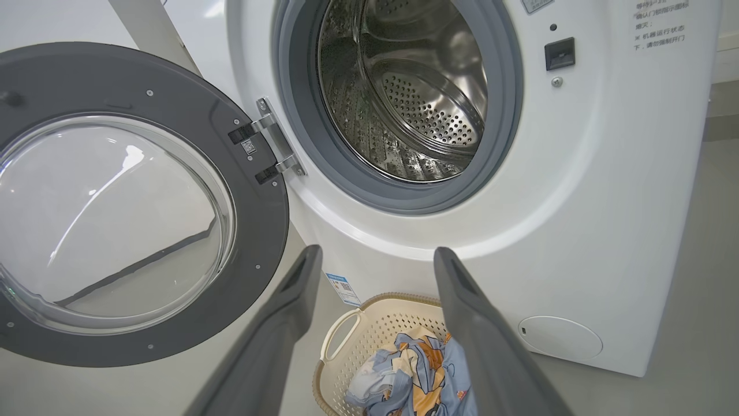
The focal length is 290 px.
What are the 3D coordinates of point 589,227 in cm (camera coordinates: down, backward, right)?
(1.7, -27.6, 21.8)

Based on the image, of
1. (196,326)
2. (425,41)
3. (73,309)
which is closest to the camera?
(73,309)

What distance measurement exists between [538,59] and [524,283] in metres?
0.265

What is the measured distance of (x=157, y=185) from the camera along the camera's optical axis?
0.377m

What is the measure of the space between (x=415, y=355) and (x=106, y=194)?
0.474 meters

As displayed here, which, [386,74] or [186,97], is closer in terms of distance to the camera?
[186,97]

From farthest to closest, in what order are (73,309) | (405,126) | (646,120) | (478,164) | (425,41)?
(405,126) > (425,41) > (73,309) > (478,164) > (646,120)

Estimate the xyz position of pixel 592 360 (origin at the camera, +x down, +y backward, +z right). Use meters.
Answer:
(0.208, -0.382, 0.310)

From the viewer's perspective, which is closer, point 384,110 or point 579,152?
point 579,152

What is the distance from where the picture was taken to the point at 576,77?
22.3 centimetres

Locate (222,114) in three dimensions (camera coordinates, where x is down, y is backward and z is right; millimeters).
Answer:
(-137, -404, -210)

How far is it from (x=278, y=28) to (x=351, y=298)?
1.806 ft

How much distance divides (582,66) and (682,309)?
0.448m

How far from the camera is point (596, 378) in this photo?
1.300 feet

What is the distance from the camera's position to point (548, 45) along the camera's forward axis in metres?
0.221

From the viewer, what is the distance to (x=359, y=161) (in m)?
0.493

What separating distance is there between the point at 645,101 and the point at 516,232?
0.575ft

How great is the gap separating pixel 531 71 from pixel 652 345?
0.348 m

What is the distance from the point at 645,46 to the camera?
0.589 ft

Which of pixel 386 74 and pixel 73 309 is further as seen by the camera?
pixel 386 74

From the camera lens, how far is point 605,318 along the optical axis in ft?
1.080

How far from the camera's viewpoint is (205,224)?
0.419 m

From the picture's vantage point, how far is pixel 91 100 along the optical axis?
32.7 cm
